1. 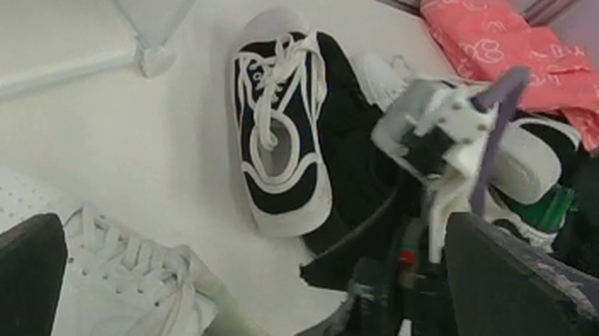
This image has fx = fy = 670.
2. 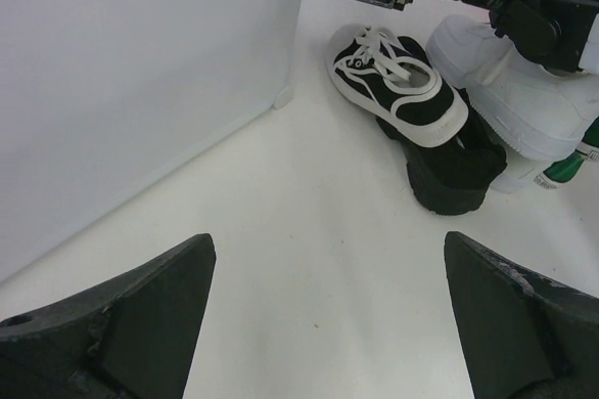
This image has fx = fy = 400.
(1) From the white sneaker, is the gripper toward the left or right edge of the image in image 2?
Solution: Left
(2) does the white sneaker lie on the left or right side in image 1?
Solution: Left
